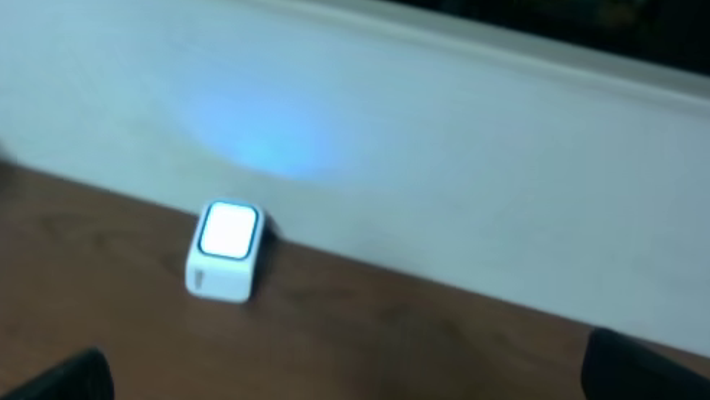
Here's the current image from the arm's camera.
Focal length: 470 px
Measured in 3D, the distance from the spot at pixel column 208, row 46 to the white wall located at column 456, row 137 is 12.8 in.
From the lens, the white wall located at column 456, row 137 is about 22.8 in away.
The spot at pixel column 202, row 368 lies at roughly 21.7 in from the camera.
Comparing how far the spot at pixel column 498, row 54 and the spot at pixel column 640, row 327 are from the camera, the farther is the spot at pixel column 640, row 327.
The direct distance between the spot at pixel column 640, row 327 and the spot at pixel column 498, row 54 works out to 19.0 in.
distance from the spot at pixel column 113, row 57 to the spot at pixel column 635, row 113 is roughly 25.2 in
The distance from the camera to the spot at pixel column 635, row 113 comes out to 20.6 in.
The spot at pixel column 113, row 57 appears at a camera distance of 23.9 in.
